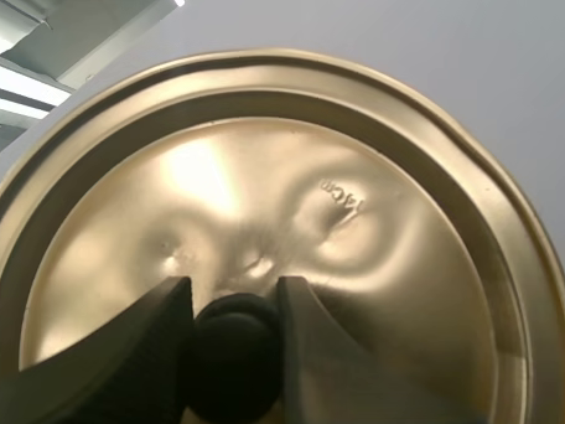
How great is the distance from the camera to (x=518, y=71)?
318mm

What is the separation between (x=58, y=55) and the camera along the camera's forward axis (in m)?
1.65

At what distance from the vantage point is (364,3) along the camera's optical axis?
0.31 metres

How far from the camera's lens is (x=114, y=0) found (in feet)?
5.25

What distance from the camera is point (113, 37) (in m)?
1.64

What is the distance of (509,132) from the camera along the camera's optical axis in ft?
1.06

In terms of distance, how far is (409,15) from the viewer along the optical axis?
1.020ft

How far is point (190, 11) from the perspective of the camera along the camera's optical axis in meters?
0.31

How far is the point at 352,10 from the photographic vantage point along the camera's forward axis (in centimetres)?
30.9

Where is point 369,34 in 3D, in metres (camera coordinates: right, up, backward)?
(0.058, 0.118, -0.312)
